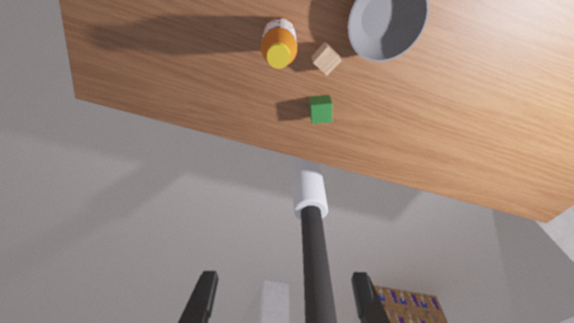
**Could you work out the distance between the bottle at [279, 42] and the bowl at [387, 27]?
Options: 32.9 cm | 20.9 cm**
20.9 cm

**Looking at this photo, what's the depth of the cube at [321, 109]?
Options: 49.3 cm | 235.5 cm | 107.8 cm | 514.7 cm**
49.3 cm

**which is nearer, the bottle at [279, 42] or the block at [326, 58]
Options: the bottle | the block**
the bottle

